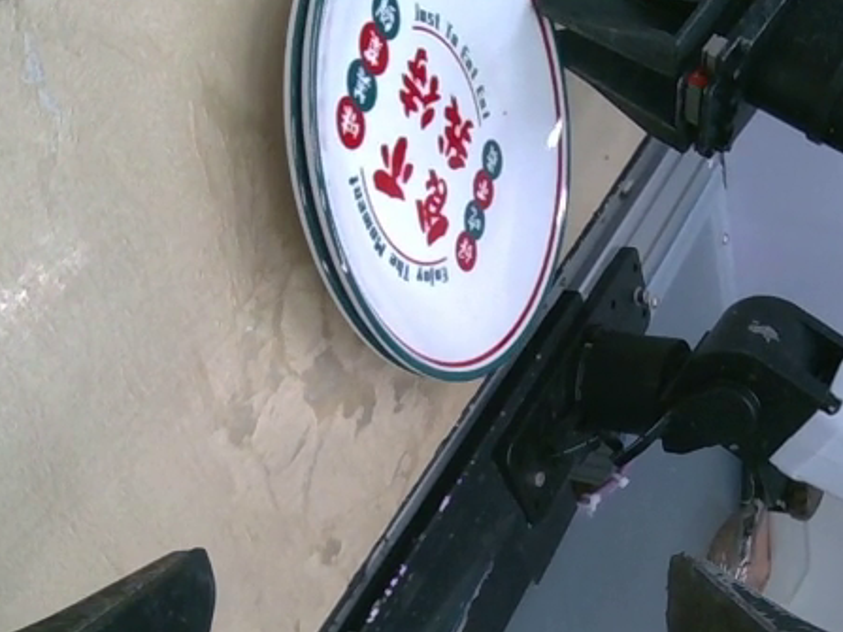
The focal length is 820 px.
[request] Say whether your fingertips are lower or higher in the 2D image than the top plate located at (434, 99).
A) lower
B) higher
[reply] A
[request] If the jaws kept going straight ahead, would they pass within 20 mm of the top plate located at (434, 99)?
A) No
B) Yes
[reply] A
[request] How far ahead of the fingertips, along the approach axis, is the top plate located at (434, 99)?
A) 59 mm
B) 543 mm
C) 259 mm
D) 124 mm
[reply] C
